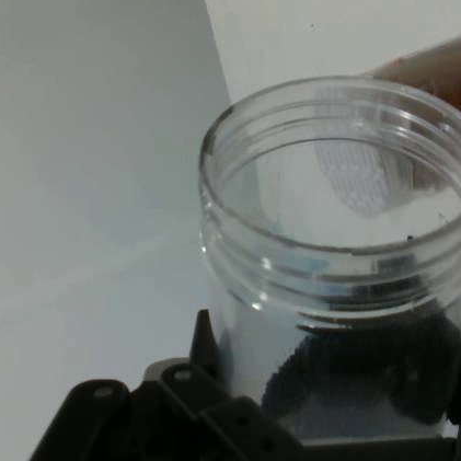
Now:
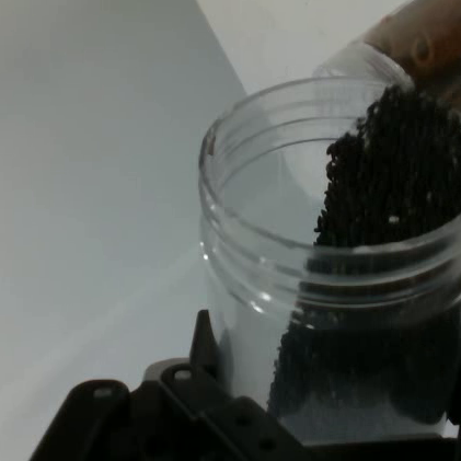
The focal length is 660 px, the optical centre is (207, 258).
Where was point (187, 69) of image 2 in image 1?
[180, 68]
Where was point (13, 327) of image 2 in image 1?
out of view
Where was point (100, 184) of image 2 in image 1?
[65, 156]
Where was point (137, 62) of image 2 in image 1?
[133, 47]
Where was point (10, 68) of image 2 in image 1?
[6, 16]
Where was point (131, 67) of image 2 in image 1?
[127, 50]
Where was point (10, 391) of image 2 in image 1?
out of view
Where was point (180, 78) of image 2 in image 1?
[171, 74]
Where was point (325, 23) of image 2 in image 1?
[329, 57]
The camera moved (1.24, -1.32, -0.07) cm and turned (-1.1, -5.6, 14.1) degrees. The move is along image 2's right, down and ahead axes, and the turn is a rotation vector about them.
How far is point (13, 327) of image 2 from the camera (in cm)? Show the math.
In image 1: out of view, so can't triangulate
Estimated depth ~ 89.5 cm
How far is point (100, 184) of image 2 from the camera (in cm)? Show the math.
In image 1: (65, 156)
Lens distortion: small
Corrected for the turn = (65, 156) rotated by (1.1, 5.6, -14.1) degrees = (109, 174)
Shift in y = 174 - 184 = -10 px
Pixels from centre = 174 - 258 = -84 px
Depth = (focal length * move down - pixels from centre * move ahead) / shift = (660 * (-1.32) - (-84) * (-0.07)) / (-10) = (-871.2 - 5.88) / (-10) = -877.08 / (-10) = 87.7 cm
